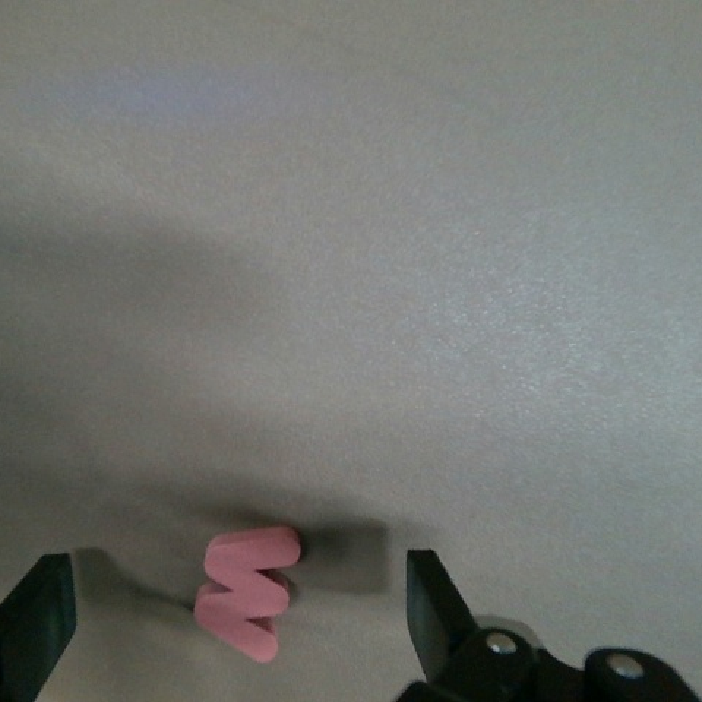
The move that takes the tool tip to the pink-red zigzag letter located at 247,594, in its own frame, is 0.1 in to the right, 0.1 in down and 0.5 in back.
